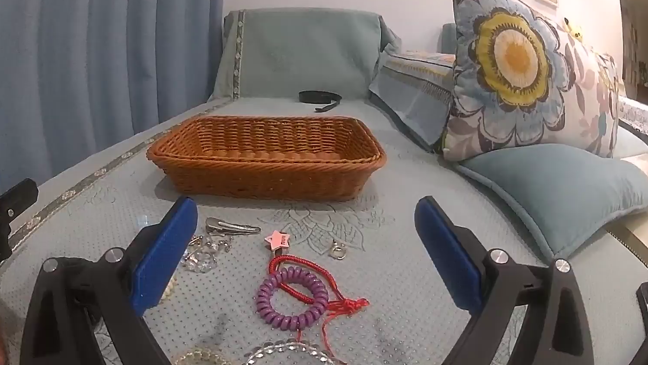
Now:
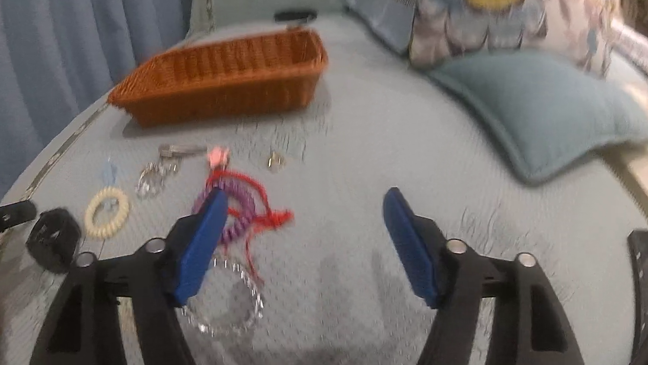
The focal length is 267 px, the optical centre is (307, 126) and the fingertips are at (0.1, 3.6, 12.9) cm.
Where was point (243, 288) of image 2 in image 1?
out of view
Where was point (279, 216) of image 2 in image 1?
[355, 305]
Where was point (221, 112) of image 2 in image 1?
[271, 193]
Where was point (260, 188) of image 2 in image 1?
[328, 276]
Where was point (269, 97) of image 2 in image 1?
[323, 186]
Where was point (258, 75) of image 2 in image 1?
[311, 163]
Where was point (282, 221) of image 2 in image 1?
[357, 309]
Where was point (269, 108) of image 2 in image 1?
[321, 197]
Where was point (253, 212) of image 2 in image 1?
[327, 300]
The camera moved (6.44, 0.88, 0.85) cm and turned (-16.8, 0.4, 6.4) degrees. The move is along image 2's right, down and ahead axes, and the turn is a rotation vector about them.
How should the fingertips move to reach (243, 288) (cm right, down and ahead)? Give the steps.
In image 1: out of view, so can't triangulate
Depth ~ 14.3 cm
Right of the camera ~ -4.1 cm
Down from the camera ~ 10.2 cm
From the fingertips = (right, down, depth) - fingertips = (-4.1, 10.2, 14.3) - (0.1, 3.6, 12.9) = (-4.2, 6.6, 1.4) cm
If I closed now, would that point be between the fingertips? no
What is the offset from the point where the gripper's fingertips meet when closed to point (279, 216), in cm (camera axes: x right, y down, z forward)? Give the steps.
In image 1: (355, 305)
Lens distortion: too large to triangulate
Depth ~ 18.2 cm
Right of the camera ~ -2.0 cm
Down from the camera ~ 6.4 cm
From the fingertips = (right, down, depth) - fingertips = (-2.0, 6.4, 18.2) - (0.1, 3.6, 12.9) = (-2.1, 2.8, 5.3) cm
If I closed now, would that point be between the fingertips? no
